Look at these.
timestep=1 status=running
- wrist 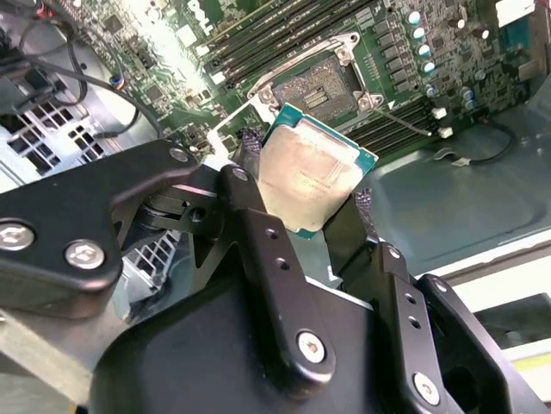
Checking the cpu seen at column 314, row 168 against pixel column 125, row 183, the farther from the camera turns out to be the cpu seen at column 314, row 168.
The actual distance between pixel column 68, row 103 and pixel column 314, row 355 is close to 13.6in.
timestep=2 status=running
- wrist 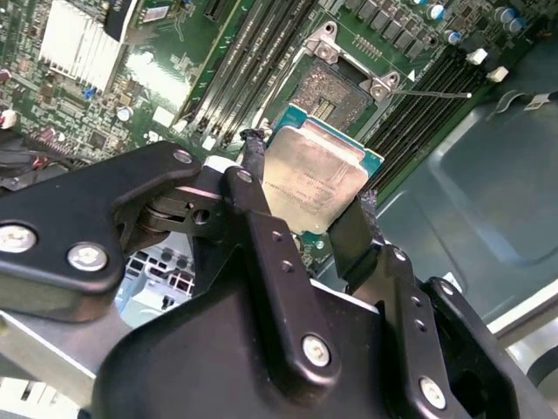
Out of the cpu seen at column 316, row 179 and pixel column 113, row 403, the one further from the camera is the cpu seen at column 316, row 179.
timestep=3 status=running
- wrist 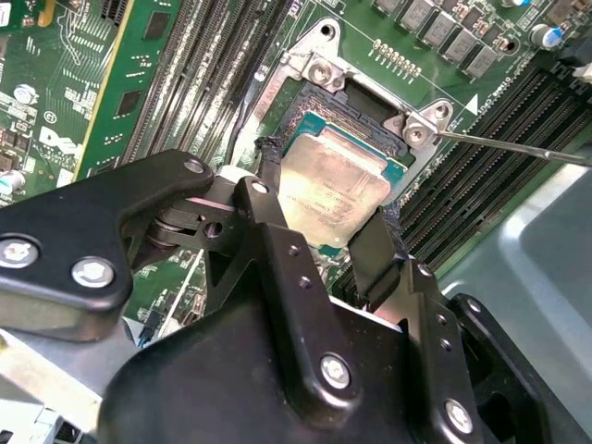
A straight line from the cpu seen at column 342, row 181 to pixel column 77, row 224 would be 3.8in long.
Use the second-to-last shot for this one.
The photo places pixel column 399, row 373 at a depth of 2.7in.
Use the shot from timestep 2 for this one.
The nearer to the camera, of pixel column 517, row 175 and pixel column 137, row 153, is pixel column 137, row 153.
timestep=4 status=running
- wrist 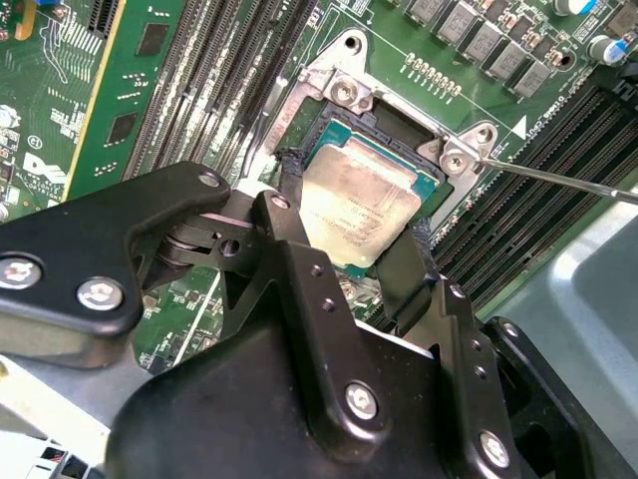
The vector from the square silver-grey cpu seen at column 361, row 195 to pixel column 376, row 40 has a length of 2.0in.
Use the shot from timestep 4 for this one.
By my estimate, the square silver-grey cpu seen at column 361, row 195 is 5.5in from the camera.
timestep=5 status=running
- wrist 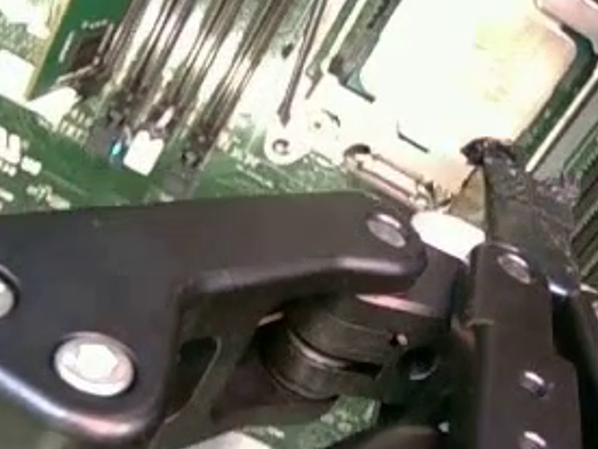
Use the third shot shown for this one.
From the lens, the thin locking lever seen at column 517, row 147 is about 4.4in away.
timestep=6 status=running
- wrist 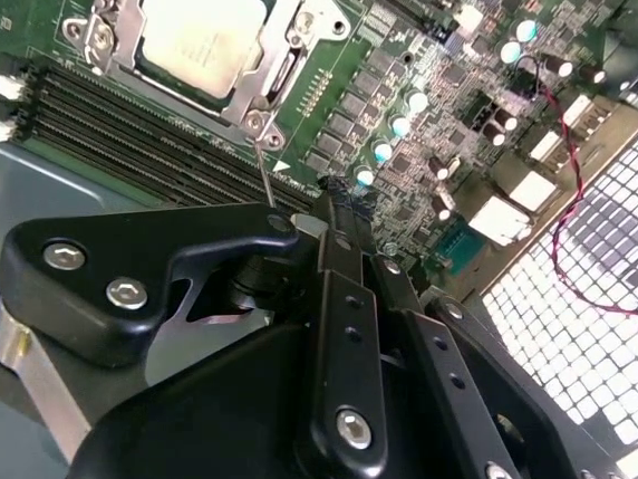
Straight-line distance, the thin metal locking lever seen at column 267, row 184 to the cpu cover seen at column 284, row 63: 2.2in.
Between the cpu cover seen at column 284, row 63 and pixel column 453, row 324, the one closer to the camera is pixel column 453, row 324.
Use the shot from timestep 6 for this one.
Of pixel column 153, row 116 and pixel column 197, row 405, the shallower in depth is pixel column 197, row 405.
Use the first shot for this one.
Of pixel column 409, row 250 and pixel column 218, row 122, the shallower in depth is pixel column 409, row 250.
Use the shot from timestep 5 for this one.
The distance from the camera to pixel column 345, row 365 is 4.3in.
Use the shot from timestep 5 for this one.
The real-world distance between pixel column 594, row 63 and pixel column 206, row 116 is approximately 3.9in.
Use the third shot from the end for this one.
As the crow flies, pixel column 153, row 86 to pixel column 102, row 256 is 3.1in.
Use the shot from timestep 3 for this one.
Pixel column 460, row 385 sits 2.9in from the camera.
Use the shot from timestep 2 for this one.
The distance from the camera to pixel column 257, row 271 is 2.9in.
